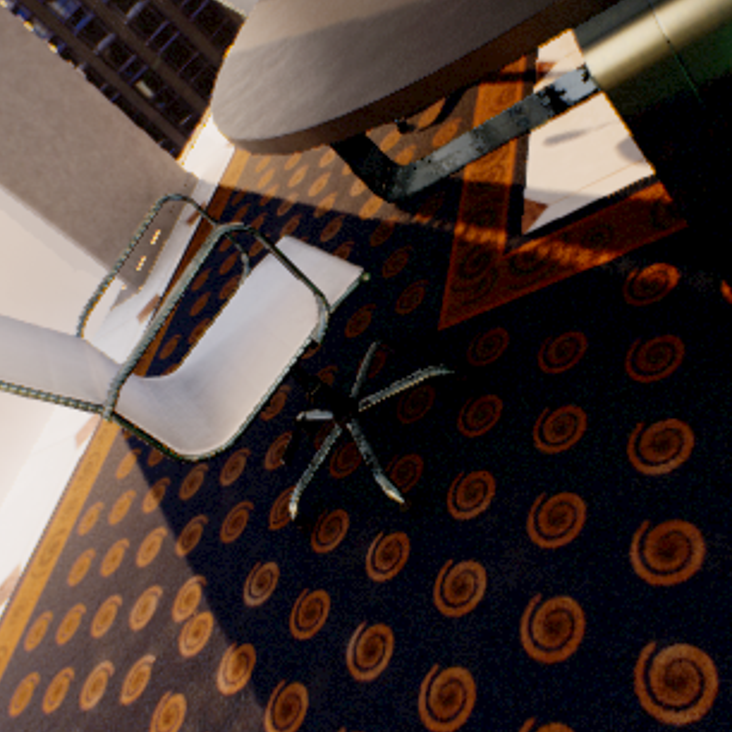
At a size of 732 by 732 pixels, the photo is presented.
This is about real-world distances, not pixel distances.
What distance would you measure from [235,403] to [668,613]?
90cm

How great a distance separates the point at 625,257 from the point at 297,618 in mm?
1109

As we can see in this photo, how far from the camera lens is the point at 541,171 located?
218cm

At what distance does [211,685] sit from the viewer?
1.83 metres

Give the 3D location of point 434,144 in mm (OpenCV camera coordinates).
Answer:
(253, -809, 2772)

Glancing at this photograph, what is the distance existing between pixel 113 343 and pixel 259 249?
113 centimetres

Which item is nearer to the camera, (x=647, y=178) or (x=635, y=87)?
(x=635, y=87)

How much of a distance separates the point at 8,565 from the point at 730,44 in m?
3.16

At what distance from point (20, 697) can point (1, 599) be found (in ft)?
2.23

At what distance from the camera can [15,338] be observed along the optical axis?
159cm

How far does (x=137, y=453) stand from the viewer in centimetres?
293

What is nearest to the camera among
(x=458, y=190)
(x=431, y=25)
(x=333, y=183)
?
(x=431, y=25)

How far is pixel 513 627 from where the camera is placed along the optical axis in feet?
4.42

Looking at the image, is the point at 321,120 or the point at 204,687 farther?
the point at 204,687

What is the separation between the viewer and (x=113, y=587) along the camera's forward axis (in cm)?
244

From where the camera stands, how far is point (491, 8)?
1062 mm

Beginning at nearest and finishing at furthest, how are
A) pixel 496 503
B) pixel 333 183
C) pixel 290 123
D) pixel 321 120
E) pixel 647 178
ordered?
1. pixel 321 120
2. pixel 290 123
3. pixel 496 503
4. pixel 647 178
5. pixel 333 183

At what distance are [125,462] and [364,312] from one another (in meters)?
1.20

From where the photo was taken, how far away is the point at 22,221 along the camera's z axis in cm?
399

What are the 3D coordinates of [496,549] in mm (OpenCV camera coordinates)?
(255, 353, 1478)

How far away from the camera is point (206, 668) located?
188 centimetres

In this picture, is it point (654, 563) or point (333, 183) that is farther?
point (333, 183)

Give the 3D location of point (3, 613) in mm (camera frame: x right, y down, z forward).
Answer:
(-1328, 909, 2889)
